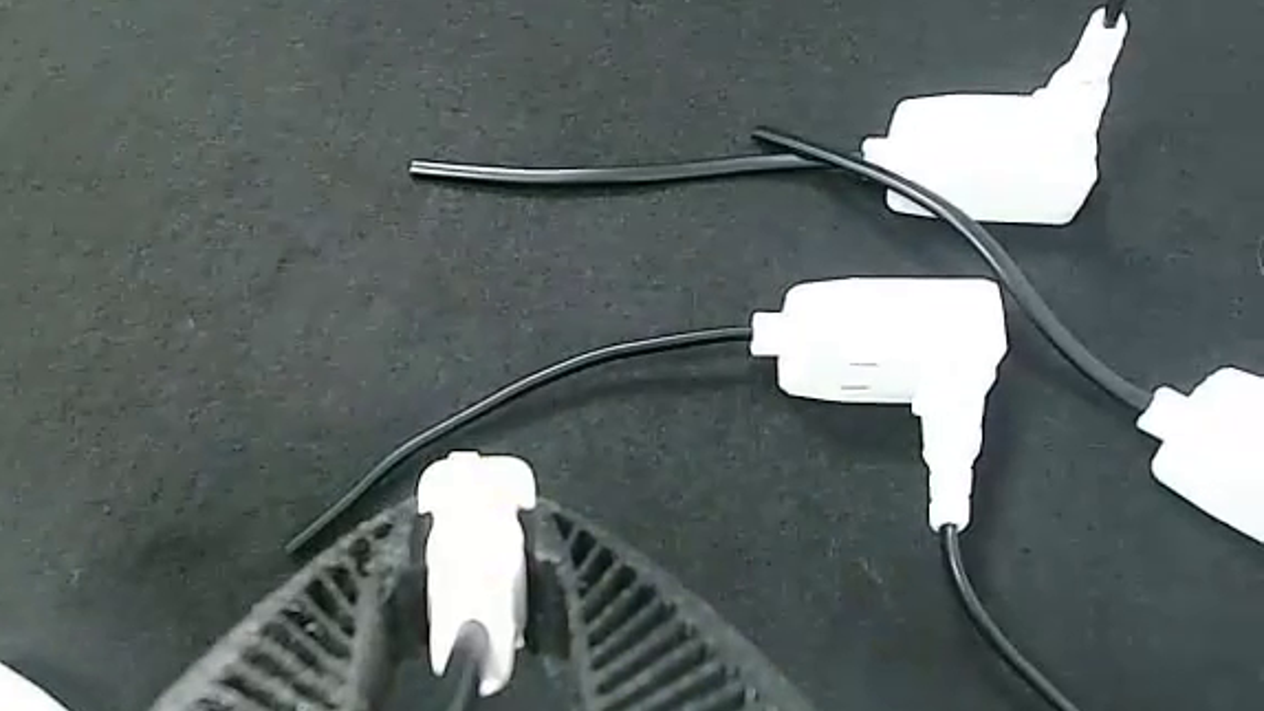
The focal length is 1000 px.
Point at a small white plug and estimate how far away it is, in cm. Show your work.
Pixel: (472, 560)
Edge pixels: (426, 574), (525, 574)
Apparent size = 525 - 426 = 99 px
Real size ≈ 1.2 cm
Distance from the camera = focal length * real size / apparent size = 1000 * 1.2 / 99 = 12.1 cm
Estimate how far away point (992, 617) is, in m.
0.23
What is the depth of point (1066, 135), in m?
0.25
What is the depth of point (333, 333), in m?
0.27
